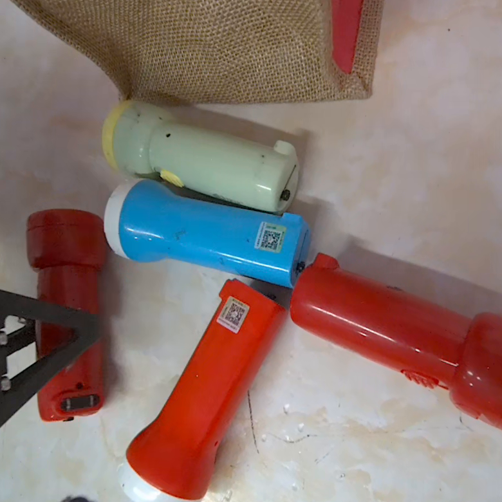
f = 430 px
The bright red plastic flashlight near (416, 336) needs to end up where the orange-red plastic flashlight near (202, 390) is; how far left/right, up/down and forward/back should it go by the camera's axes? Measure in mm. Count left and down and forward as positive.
107, 31, 28
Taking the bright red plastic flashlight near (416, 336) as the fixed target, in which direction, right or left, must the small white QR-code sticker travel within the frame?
right
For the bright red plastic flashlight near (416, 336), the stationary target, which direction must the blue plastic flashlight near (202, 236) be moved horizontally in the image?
right
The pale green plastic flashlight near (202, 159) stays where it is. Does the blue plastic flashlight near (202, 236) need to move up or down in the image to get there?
up
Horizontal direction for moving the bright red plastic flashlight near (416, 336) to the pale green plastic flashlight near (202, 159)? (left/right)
left
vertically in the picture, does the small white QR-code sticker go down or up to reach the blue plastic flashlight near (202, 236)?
up
